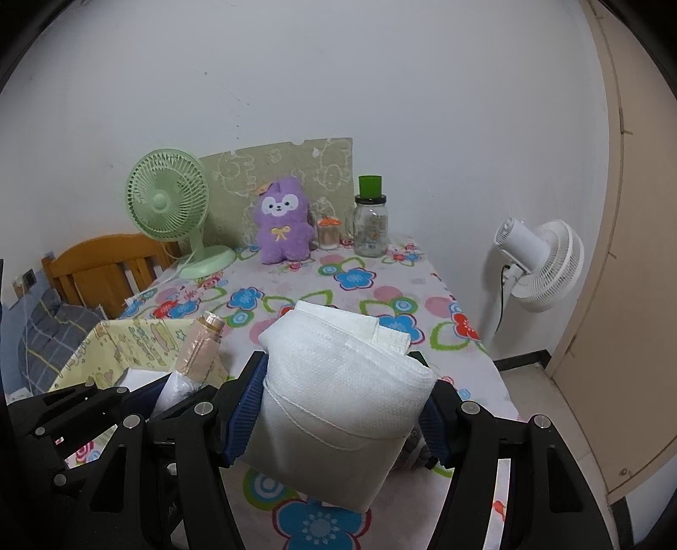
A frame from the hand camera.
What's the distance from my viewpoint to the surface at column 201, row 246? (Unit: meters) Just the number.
0.613
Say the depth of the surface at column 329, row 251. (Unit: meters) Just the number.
0.658
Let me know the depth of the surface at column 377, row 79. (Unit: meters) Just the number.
0.506
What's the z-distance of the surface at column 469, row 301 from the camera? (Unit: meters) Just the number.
0.854
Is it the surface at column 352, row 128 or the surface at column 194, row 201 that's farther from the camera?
surface at column 352, row 128
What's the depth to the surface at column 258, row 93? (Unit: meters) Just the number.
0.518
